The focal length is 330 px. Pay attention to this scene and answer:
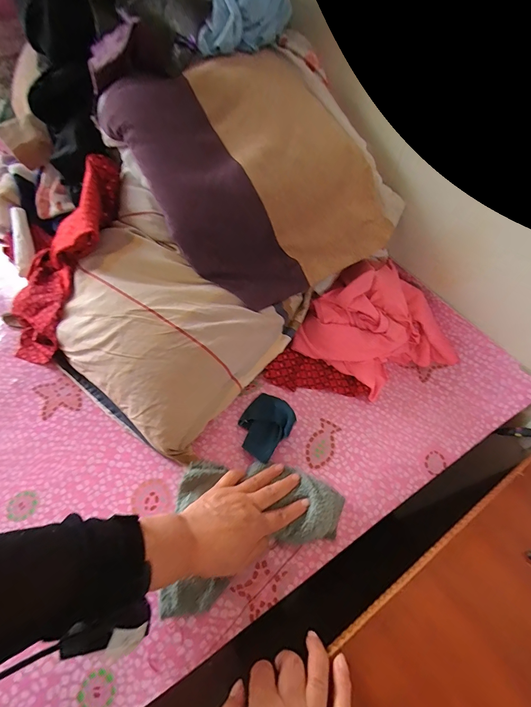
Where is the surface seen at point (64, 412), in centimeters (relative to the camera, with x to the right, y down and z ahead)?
(-27.8, 8.2, 45.5)

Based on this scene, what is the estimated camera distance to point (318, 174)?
1.500ft

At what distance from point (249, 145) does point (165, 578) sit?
513 millimetres

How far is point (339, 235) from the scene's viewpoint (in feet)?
1.590

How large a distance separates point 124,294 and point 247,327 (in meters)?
0.171

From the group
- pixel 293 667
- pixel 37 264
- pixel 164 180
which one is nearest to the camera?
pixel 293 667

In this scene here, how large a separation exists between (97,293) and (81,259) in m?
0.076

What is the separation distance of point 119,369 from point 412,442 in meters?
0.412

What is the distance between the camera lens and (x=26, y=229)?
1.964ft

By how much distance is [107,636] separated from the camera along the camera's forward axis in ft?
0.878

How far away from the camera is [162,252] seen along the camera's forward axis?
481 mm

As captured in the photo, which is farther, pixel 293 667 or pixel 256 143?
pixel 256 143

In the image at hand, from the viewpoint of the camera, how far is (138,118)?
458 mm

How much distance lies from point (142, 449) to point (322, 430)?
247 mm

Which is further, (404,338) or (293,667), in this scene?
(404,338)

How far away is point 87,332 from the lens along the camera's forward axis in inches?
17.10

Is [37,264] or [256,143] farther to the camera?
[37,264]

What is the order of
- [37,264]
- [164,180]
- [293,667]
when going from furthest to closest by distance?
[37,264] > [164,180] > [293,667]

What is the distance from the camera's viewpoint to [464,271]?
486 mm

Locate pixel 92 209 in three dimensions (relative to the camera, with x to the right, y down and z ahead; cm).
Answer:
(-24.6, -20.5, 46.7)

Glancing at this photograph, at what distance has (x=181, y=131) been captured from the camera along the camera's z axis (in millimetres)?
460

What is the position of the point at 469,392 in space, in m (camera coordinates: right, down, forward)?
(0.318, 0.061, 0.511)

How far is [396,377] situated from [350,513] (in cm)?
22.9
